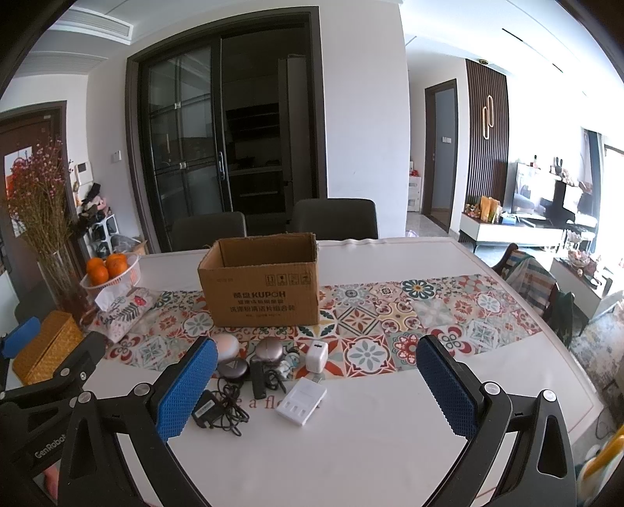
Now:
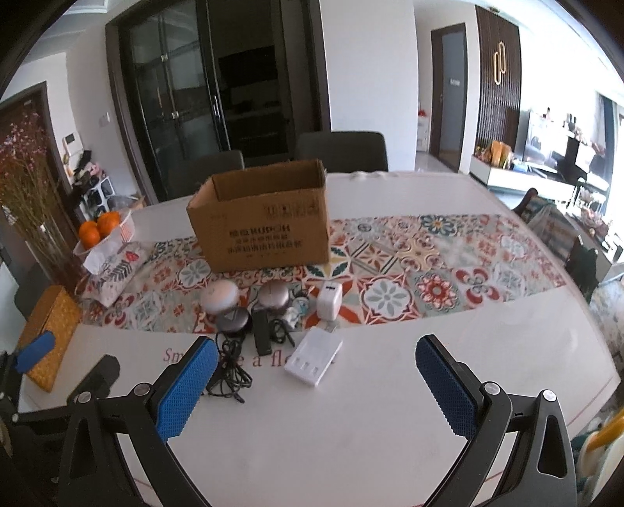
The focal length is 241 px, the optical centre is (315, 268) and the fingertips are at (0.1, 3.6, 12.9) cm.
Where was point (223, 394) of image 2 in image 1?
[223, 427]
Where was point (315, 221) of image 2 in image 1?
[307, 289]
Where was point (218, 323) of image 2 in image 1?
[220, 370]
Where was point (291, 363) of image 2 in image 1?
[282, 406]
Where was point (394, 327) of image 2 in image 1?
[372, 379]
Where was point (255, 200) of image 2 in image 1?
[257, 269]
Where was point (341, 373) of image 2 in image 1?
[326, 416]
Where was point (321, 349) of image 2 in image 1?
[309, 395]
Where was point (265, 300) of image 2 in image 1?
[262, 353]
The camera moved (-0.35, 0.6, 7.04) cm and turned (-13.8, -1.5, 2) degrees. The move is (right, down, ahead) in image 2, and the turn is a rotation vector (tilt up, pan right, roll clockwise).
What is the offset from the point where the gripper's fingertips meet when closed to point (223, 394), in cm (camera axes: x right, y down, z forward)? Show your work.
Same point in image 1: (223, 427)
Lens distortion: too large to triangulate
Depth by eye ~ 27.4 cm
Right of the camera ~ -12.3 cm
Down from the camera ~ 16.9 cm
From the fingertips = (right, down, depth) - fingertips = (-12.3, 16.9, 27.4) - (0.1, 3.6, 12.9) = (-12.4, 13.3, 14.5) cm
If I closed now, would that point be between the fingertips? no
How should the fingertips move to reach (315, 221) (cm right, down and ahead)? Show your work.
Same point in image 1: (307, 289)
Lens distortion: too large to triangulate
Depth by eye ~ 37.3 cm
Right of the camera ~ -0.1 cm
Down from the camera ~ -7.4 cm
From the fingertips = (right, down, depth) - fingertips = (-0.1, -7.4, 37.3) - (0.1, 3.6, 12.9) = (-0.2, -11.0, 24.4) cm
If I closed now, would that point be between the fingertips? no
